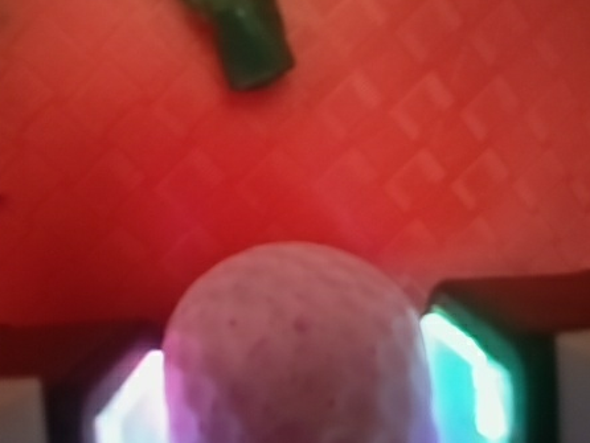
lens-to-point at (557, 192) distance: 7.5cm
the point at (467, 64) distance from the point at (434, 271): 3.5cm
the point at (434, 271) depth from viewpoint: 7.5cm
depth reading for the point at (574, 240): 7.9cm
